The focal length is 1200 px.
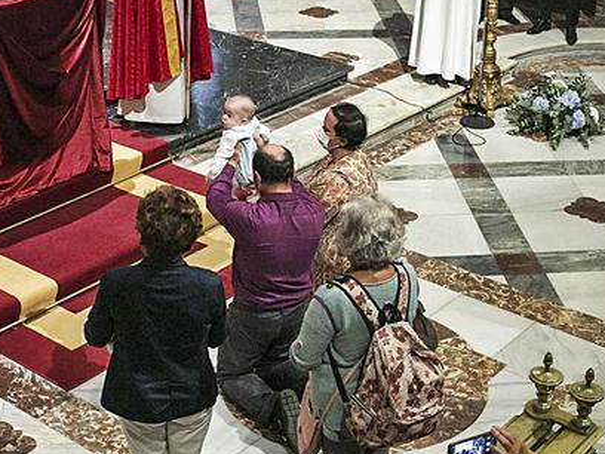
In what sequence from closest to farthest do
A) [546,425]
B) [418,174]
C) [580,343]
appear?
1. [546,425]
2. [580,343]
3. [418,174]

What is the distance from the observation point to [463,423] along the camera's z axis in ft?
17.0

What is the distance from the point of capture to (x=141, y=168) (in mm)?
7111

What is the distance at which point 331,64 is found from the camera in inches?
346

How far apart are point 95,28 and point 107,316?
2875 millimetres

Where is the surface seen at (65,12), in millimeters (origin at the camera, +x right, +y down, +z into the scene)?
(-1220, -1105, 6167)

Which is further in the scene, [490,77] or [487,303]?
[490,77]

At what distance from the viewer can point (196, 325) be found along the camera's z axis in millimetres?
3815

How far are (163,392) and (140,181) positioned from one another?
326 cm

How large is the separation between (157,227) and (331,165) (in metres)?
1.35

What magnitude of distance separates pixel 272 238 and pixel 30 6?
224cm

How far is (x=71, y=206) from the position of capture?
6661mm

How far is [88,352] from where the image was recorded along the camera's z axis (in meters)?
5.59

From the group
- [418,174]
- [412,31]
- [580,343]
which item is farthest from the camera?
[412,31]

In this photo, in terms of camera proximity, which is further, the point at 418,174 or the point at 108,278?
the point at 418,174

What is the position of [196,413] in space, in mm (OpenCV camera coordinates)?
(-351, 615, 3991)

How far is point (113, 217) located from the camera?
21.6 feet

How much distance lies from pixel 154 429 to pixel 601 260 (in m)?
3.45

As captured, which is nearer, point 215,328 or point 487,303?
point 215,328

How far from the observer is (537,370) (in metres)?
3.40

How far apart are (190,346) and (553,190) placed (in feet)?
13.6

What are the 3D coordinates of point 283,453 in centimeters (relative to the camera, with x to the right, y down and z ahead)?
(-8, 93, 499)

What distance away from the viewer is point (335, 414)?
3.85 m
